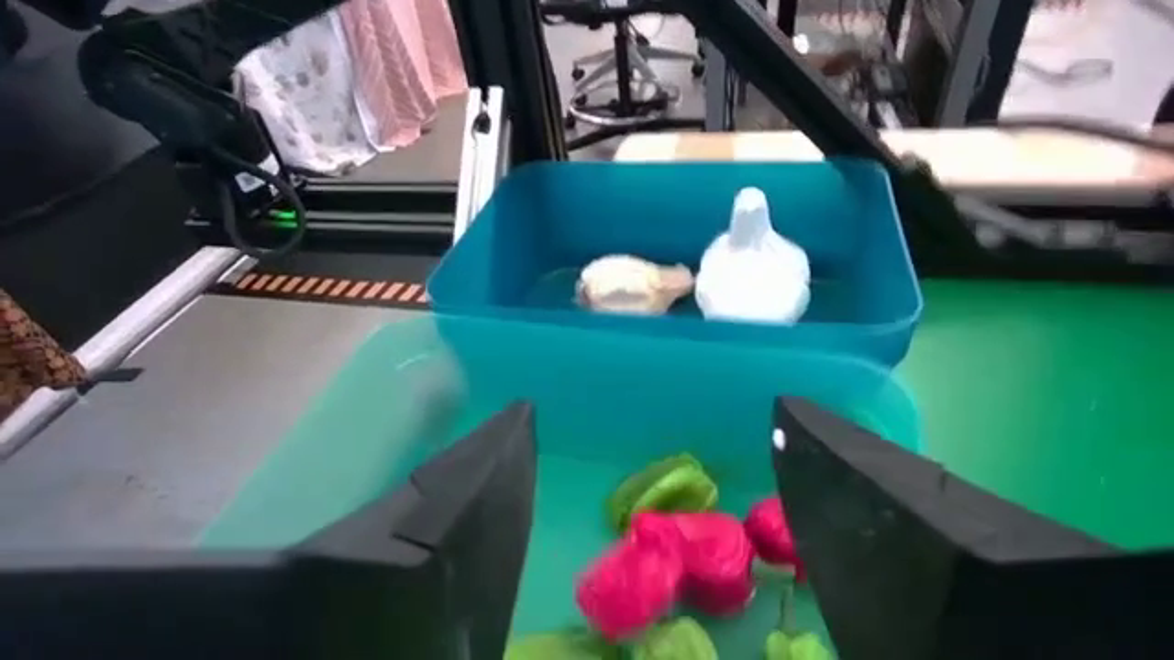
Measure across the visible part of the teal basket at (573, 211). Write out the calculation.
True size ~ 18.4 cm
Edge pixels: (479, 216), (912, 268)
Size in pixels = sqrt((912 - 479)**2 + (268 - 216)**2) = 436 px
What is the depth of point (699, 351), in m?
0.195
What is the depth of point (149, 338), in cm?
175.6
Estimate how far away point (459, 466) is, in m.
0.078
